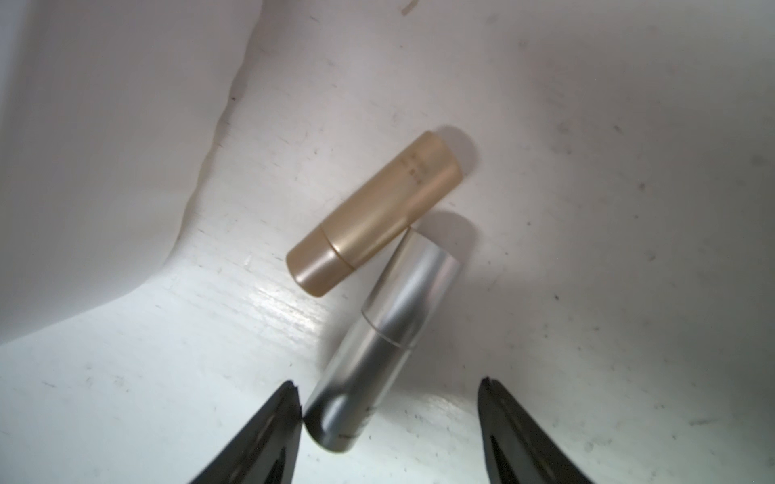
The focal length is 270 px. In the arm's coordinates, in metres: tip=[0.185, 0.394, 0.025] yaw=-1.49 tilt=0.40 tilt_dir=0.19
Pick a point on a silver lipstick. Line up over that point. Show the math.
Silver lipstick: at (378, 335)
Going straight down, the gripper lands at: (390, 394)
Gap right in the image ≈ -0.004 m
Gap up in the image ≈ 0.022 m
Image right, in the arm's axes = (cos(yaw), sin(yaw)) = (cos(-1.49), sin(-1.49)) = (0.081, -0.997)
Image up, in the arm's axes = (-sin(yaw), cos(yaw)) = (0.997, 0.081)
Move = gap right * image right + gap up * image up = -0.004 * (0.081, -0.997) + 0.022 * (0.997, 0.081) = (0.022, 0.006) m
Target = tip + move = (0.185, 0.394) + (0.022, 0.006) = (0.207, 0.400) m
Distance to move = sqrt(0.022^2 + 0.006^2) = 0.023 m
Already lined up (within 0.02 m)? 0.023 >= 0.02, so no
